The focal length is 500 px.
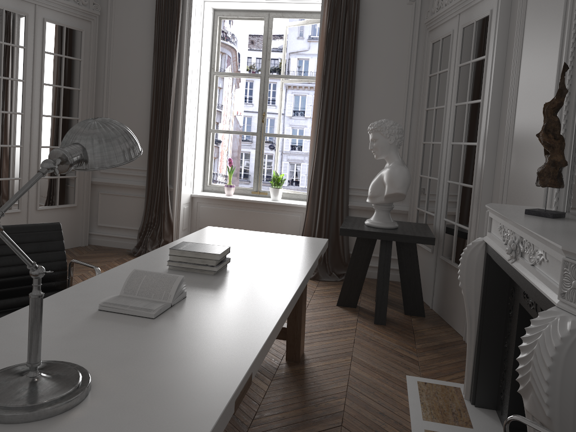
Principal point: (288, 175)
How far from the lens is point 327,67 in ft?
17.5

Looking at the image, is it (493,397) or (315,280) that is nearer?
(493,397)

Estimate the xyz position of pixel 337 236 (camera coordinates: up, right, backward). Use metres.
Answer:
(-0.66, 0.53, -5.37)

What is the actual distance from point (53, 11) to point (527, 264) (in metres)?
5.21

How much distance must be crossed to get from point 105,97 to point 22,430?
531 centimetres

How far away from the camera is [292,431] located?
8.01 ft

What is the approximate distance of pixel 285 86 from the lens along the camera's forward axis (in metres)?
9.09

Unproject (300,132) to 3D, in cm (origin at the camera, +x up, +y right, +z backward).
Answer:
(79, 23, -910)

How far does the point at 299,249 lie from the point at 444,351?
140 centimetres

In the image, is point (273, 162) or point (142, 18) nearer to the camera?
point (142, 18)

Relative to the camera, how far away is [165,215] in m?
5.70

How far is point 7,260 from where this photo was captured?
7.61 ft

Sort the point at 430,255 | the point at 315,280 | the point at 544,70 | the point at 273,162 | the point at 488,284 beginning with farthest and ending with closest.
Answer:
the point at 273,162 > the point at 315,280 > the point at 430,255 > the point at 544,70 > the point at 488,284

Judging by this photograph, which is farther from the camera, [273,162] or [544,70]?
[273,162]

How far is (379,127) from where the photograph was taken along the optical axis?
4.18 metres

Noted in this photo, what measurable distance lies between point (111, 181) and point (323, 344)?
3545mm

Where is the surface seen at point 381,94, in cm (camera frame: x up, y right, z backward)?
(87, 100, -533)

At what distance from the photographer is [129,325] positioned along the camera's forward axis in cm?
170

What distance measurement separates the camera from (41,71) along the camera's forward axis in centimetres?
523

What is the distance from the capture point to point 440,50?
4.70 meters

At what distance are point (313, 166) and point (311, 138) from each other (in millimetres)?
308

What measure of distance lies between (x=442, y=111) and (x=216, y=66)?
3.13 m

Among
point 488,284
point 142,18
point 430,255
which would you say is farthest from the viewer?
point 142,18
